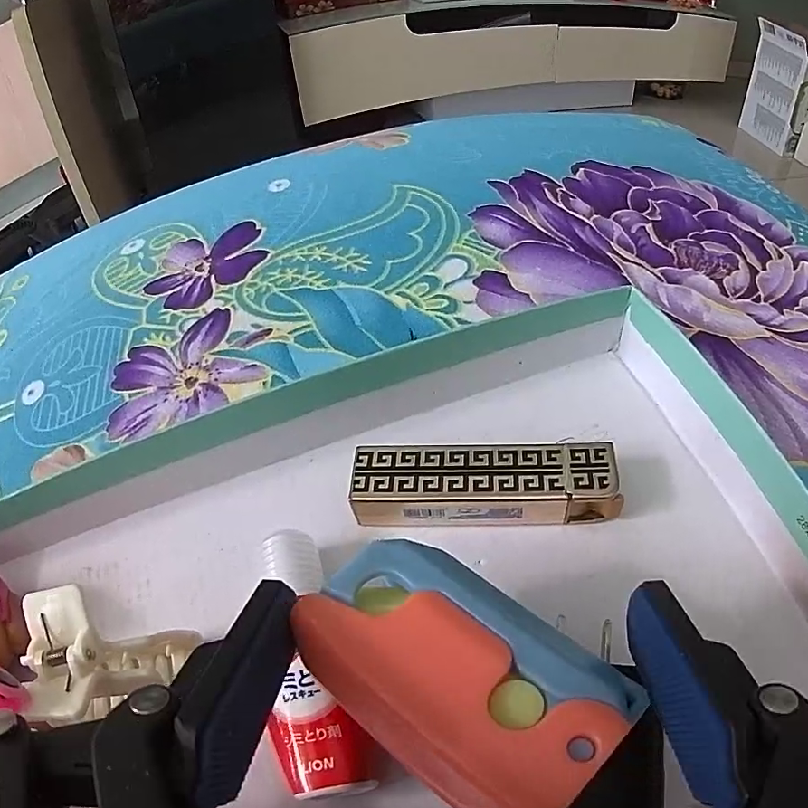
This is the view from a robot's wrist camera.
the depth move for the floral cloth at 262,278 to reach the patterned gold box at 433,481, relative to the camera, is closer
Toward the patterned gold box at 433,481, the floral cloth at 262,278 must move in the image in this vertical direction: down.
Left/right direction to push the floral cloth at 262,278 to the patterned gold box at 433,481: right.
